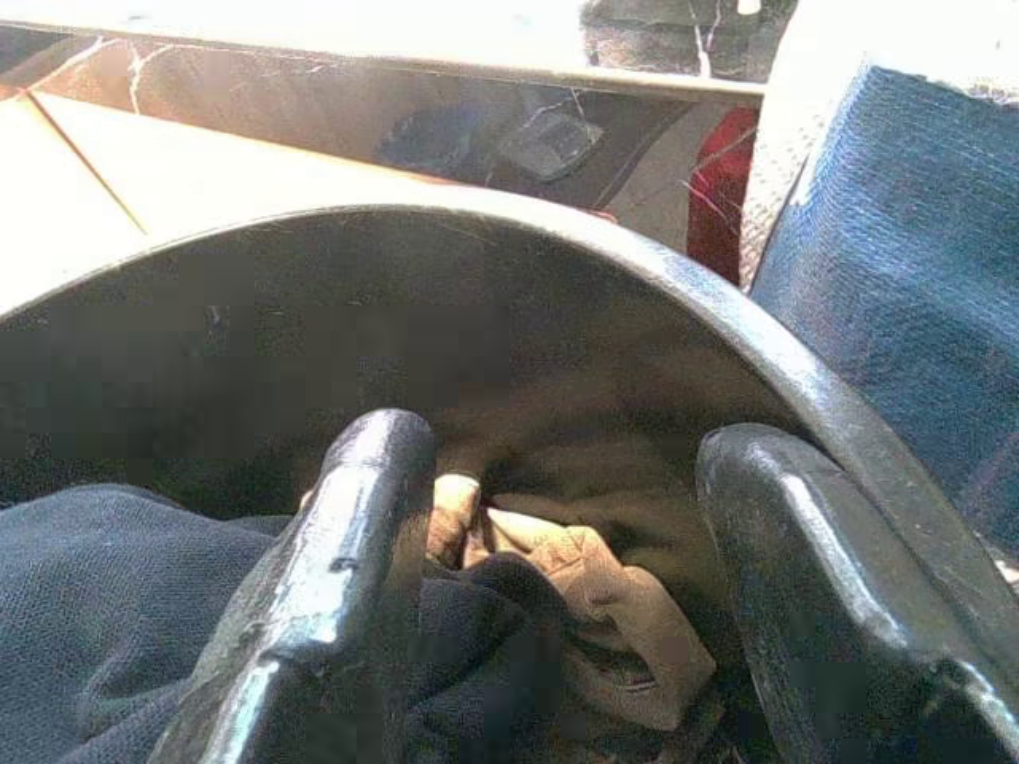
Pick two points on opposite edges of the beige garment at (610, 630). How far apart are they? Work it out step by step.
Actual span ≈ 9.0 cm
Endpoints: (511, 513), (682, 714)
Apparent span = √((682 - 511)² + (714 - 513)²) = 264 px
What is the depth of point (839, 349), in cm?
24.5
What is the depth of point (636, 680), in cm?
20.1
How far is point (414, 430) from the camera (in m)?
0.097
